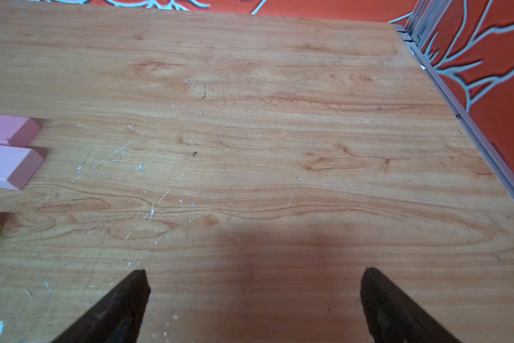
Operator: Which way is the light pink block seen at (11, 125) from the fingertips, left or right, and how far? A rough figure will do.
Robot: left by 22 centimeters
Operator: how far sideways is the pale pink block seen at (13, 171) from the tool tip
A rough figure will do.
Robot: left by 19 centimeters
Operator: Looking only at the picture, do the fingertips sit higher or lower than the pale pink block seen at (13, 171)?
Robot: lower
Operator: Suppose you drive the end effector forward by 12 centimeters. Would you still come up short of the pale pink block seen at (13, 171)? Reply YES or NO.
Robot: NO
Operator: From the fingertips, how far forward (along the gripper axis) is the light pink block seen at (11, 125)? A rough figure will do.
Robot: 13 centimeters
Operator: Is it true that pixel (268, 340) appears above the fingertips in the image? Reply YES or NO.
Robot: NO
